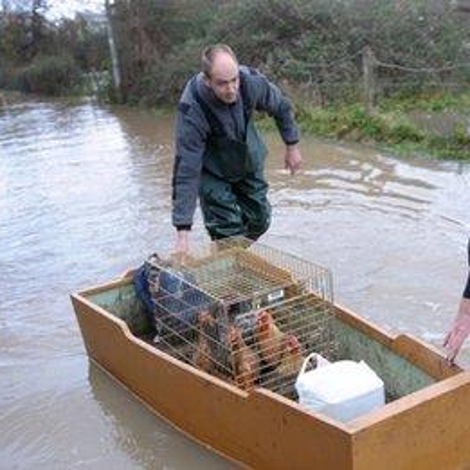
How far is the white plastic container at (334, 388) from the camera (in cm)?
337.5
